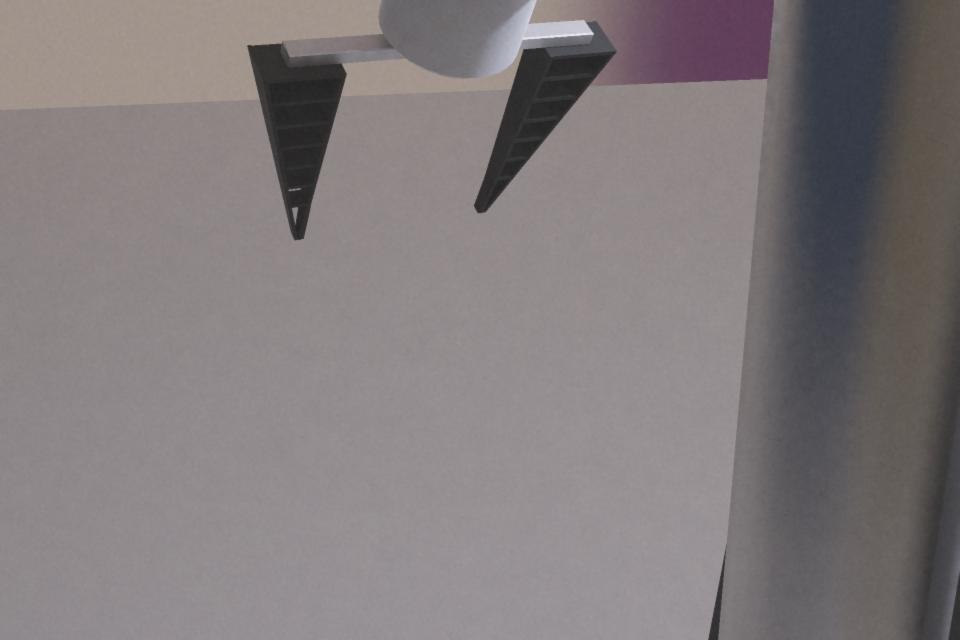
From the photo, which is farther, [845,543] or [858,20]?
[845,543]

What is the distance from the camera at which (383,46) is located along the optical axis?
445 mm

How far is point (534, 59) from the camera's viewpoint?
19.28 inches

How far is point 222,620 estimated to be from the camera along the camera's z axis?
210.2cm

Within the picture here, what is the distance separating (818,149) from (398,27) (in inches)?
9.90

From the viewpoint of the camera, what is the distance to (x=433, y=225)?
3.72 metres

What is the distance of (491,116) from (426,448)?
7.813 ft

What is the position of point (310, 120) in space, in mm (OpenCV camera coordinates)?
(-65, -77, 456)

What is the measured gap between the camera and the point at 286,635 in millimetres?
2078

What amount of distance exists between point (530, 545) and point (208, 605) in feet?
2.05

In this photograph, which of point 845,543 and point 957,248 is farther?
point 845,543

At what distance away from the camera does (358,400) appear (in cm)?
277.9

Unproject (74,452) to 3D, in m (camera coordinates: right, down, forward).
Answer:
(-0.863, 0.282, 2.529)

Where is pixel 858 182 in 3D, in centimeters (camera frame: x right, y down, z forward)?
(6.7, -2.4, 21.0)

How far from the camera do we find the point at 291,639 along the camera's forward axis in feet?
6.79

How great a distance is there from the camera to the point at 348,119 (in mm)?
4594

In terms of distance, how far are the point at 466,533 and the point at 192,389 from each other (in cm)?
81.4

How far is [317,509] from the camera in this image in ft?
7.88

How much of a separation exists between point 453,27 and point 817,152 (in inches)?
9.19
